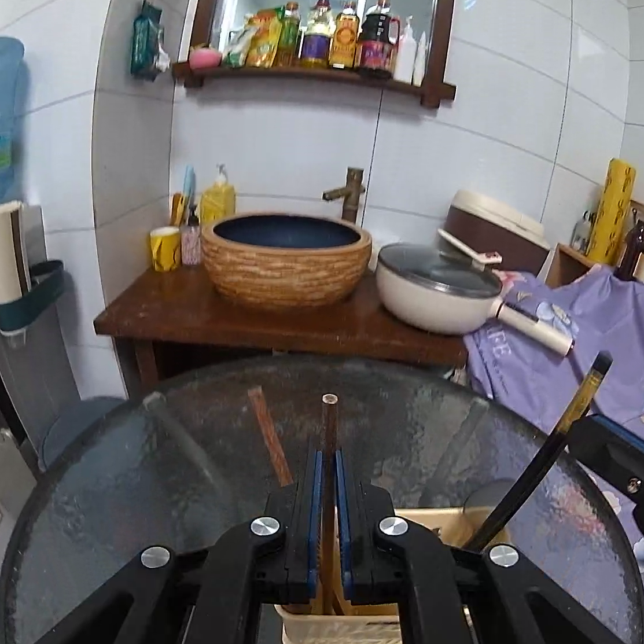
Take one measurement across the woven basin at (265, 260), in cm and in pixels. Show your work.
Actual size ≈ 33.6 cm
Opposite edges: (203, 261), (368, 261)
Size in the image = 368 − 203 = 165 px
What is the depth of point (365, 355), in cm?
68.3
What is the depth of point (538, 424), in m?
0.633
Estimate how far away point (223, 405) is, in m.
0.481
